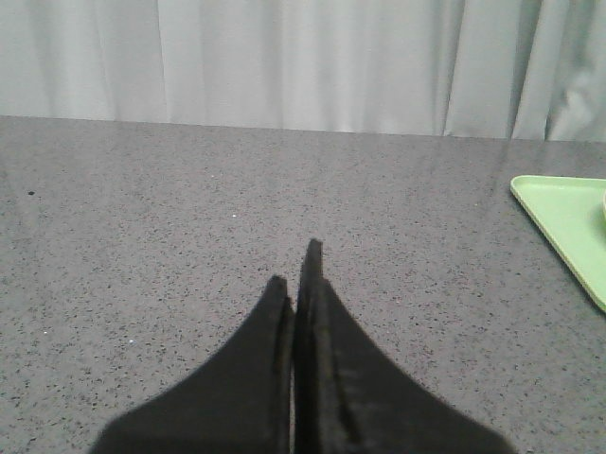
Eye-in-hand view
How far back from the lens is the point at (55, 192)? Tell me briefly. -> Depth: 21.4 in.
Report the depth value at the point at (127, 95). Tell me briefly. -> Close to 29.0 in.
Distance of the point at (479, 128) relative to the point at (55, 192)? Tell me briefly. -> roughly 24.3 in
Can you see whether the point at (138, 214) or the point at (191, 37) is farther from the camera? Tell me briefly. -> It would be the point at (191, 37).
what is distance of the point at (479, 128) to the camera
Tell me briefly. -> 29.5 in or so.
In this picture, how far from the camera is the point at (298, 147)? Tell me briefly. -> It's about 27.3 in away.
